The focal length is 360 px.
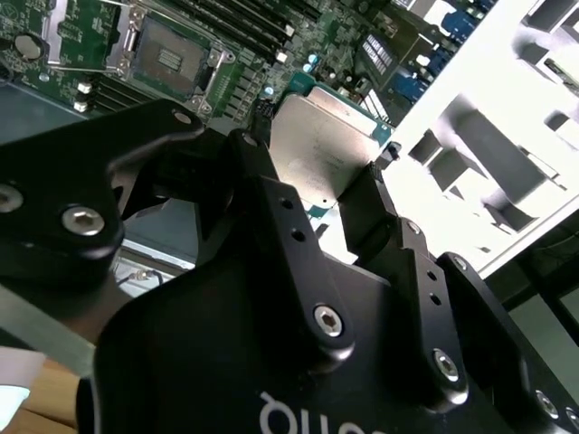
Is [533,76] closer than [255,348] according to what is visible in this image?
No

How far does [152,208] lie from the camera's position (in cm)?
10.4

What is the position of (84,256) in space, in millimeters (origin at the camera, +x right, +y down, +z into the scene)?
(-34, 7, 60)

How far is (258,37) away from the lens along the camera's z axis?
12.33 inches

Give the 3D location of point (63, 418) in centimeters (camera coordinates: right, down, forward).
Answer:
(-77.3, 70.1, 122.5)

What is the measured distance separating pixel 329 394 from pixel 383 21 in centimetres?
26.7

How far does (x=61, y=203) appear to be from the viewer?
0.212ft

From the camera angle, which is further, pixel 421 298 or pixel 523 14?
pixel 523 14

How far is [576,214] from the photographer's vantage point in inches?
58.61

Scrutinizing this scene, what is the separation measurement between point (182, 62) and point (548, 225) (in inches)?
19.58

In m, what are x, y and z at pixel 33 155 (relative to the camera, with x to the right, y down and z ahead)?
(-0.050, -0.012, 0.070)

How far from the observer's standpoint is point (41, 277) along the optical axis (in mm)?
61

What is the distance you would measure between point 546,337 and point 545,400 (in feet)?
6.53

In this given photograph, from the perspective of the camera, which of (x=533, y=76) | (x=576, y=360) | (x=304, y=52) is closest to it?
(x=304, y=52)

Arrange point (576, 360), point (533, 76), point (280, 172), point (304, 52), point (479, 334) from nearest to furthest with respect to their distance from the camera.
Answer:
point (479, 334), point (280, 172), point (304, 52), point (533, 76), point (576, 360)

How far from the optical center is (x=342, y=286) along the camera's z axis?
3.50 inches

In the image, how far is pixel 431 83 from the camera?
193 millimetres

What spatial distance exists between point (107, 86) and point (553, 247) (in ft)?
6.20

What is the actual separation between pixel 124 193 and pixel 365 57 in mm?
259

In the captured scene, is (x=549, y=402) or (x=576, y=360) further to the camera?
(x=576, y=360)

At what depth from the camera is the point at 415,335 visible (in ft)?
0.26

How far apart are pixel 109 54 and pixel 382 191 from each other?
293mm

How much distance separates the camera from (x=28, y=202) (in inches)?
2.42
